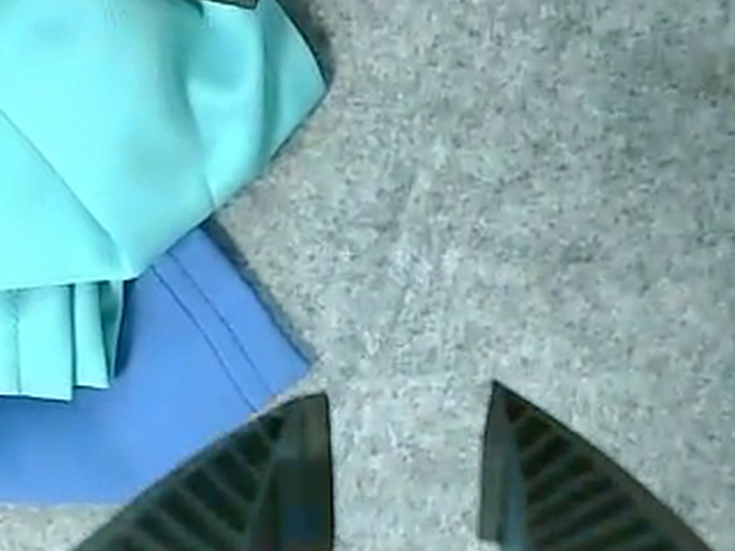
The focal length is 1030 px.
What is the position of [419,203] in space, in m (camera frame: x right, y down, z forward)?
(0.012, -0.017, 0.236)

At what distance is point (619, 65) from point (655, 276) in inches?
1.91

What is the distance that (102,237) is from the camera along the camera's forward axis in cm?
21.8

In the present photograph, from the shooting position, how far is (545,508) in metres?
0.110

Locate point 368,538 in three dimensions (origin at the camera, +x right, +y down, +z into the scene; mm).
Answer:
(0, 62, 248)

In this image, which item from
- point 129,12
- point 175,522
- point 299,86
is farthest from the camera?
point 299,86

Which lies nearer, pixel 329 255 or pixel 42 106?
pixel 42 106

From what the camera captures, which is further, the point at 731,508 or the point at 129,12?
the point at 731,508

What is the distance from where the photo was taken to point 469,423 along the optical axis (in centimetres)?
24.2

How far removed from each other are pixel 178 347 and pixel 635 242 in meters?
0.108

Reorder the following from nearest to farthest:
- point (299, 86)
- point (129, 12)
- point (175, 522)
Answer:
1. point (175, 522)
2. point (129, 12)
3. point (299, 86)

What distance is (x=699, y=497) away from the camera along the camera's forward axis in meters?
0.242

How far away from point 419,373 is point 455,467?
0.024 m

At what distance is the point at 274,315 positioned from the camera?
0.242 metres

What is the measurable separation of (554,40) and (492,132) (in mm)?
24

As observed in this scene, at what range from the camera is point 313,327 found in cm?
24.2

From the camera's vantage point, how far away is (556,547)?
103mm

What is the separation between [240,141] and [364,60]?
3.5 centimetres

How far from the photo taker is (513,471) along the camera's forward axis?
0.387 ft

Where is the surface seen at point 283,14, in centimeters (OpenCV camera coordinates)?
(-1.8, -5.6, 22.2)

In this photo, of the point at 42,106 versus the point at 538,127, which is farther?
the point at 538,127

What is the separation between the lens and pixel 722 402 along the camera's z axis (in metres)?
0.238
